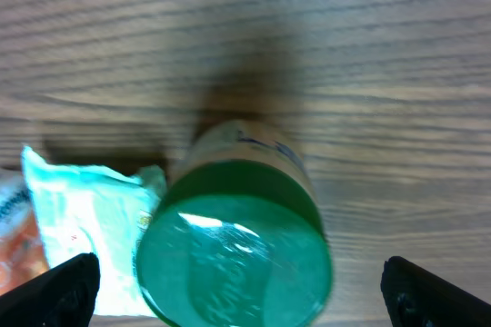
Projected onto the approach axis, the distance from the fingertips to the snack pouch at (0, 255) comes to 1.9 inches.
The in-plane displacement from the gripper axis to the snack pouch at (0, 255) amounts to 5.1 inches left and 1.5 inches down.
